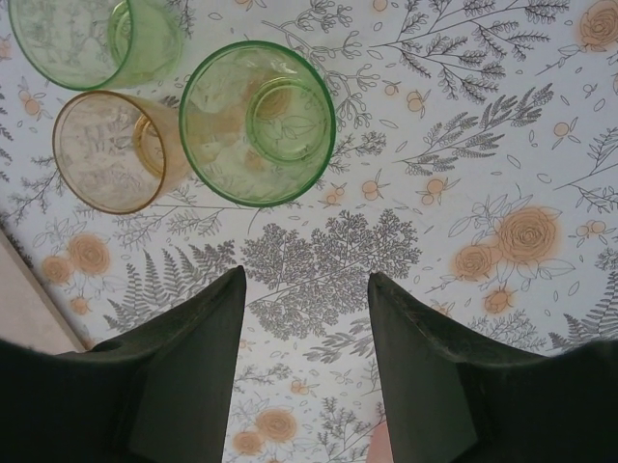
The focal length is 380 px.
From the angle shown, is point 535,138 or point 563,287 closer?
point 535,138

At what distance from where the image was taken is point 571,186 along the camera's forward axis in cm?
26.6

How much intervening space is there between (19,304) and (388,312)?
399 millimetres

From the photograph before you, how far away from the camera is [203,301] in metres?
0.108

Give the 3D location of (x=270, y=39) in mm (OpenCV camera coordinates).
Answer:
(-28, -134, 265)

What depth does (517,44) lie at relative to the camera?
0.804ft

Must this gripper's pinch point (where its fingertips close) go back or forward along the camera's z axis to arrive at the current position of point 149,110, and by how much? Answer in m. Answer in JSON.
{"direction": "forward", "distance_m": 0.069}

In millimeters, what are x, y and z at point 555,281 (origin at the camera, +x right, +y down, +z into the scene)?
(187, 39, 288)

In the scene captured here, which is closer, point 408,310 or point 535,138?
point 408,310

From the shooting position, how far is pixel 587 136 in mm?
255

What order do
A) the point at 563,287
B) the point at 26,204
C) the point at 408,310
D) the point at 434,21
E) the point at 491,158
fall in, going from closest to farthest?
1. the point at 408,310
2. the point at 434,21
3. the point at 491,158
4. the point at 563,287
5. the point at 26,204

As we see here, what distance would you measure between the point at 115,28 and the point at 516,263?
34.7 cm

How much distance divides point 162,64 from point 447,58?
0.624 ft

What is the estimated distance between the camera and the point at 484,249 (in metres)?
0.288

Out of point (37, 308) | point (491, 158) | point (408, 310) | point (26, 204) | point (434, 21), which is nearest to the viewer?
point (408, 310)

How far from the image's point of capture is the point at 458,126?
26.5 cm

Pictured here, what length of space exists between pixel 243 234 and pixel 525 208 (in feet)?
0.707

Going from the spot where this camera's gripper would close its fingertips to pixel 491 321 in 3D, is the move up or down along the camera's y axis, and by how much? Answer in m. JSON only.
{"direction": "down", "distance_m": 0.055}

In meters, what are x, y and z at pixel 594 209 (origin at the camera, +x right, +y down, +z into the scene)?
(0.202, -0.014, 0.268)

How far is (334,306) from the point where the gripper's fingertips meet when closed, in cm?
17.8

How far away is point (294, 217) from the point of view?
301mm

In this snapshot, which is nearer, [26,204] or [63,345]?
[26,204]

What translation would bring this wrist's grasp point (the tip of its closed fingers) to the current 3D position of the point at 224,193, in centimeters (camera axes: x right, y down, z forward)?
(-4.6, -3.9, 6.0)

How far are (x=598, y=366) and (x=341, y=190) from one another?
258mm

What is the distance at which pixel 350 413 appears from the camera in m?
0.350

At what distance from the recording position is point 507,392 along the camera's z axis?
50 millimetres

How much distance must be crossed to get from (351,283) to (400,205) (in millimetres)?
74
